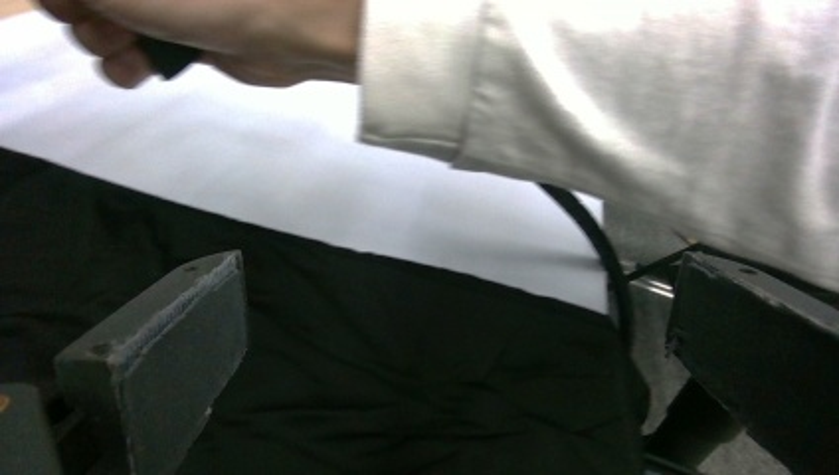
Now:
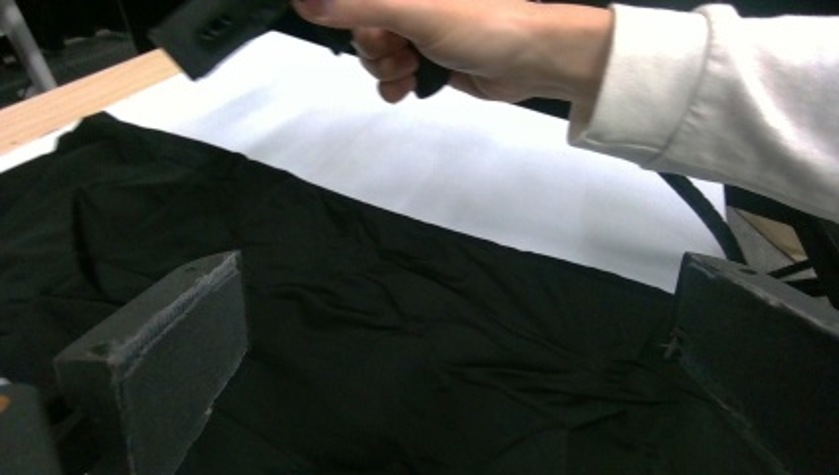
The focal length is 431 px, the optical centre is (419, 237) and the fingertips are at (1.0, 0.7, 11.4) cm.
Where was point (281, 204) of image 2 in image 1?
[33, 204]
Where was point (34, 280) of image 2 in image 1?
out of view
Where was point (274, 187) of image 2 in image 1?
[26, 179]
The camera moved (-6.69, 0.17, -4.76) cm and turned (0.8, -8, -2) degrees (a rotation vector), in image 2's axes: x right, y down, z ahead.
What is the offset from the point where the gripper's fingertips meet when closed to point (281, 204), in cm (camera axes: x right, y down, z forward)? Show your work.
Same point in image 1: (33, 204)
Lens distortion: small
With the camera's turn undone = (33, 204) rotated by (-0.8, 8, 2) degrees = (131, 202)
Parallax in x = 131 - 281 = -150 px
Pixels from centre = 131 - 419 = -288 px
Depth = (focal length · move right - pixels from centre · move ahead) / parallax = (431 · (-6.69) - (-288) · (-4.76)) / (-150) = (-2883.39 - 1370.88) / (-150) = -4254.27 / (-150) = 28.4 cm
Right of the camera = (x - centre x) · depth / focal length = (281 - 419) · 28.4 / 431 = -9.1 cm
Down from the camera = (y - centre y) · depth / focal length = (204 - 237) · 28.4 / 431 = -2.2 cm
From the fingertips = (right, down, depth) - fingertips = (-9.1, -2.2, 28.4) - (1.0, 0.7, 11.4) = (-10.1, -2.9, 17.0) cm
Between the fingers? no
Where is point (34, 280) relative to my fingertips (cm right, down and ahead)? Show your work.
Same point in image 1: out of view, so can't triangulate
Estimated depth ≈ 20.4 cm
Right of the camera ≈ -18.4 cm
Down from the camera ≈ 2.0 cm
From the fingertips = (right, down, depth) - fingertips = (-18.4, 2.0, 20.4) - (1.0, 0.7, 11.4) = (-19.4, 1.3, 9.0) cm
Between the fingers? no
